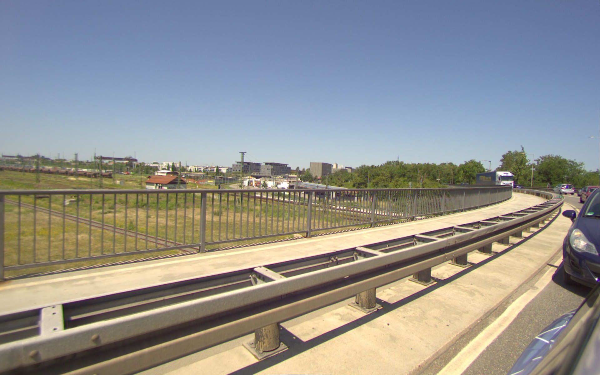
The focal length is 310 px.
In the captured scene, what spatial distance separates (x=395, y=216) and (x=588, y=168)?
8894cm

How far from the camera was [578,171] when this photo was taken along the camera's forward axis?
70595mm

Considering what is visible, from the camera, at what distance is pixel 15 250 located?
33735mm

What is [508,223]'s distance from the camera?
562 centimetres

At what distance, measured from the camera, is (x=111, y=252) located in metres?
34.0

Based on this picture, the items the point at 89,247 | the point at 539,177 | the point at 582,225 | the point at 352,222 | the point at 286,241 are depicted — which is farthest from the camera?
the point at 539,177

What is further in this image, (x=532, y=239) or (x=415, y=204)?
(x=415, y=204)

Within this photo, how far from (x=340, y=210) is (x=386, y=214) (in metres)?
2.04

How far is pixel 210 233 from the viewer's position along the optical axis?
150 feet

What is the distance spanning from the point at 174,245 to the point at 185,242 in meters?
1.44

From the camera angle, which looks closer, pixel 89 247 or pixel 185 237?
pixel 89 247

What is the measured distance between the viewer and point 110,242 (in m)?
38.8

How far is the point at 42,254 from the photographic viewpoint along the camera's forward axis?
1288 inches

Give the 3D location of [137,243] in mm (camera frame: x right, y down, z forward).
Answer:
(-19966, 7232, 39190)

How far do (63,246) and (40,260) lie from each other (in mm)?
5825

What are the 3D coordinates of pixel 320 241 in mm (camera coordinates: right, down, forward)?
(3513, 7992, 45146)

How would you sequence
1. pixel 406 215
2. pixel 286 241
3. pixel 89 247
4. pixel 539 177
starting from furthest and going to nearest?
pixel 539 177 → pixel 286 241 → pixel 89 247 → pixel 406 215

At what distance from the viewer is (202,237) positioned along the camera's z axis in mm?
43758

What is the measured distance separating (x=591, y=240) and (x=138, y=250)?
1529 inches

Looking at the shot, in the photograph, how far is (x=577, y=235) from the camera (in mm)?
4350

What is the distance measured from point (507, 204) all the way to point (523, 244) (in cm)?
1305

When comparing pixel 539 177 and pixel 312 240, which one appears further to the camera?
pixel 539 177

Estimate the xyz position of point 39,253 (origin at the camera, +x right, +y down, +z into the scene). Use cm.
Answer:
(-2716, 706, 3282)
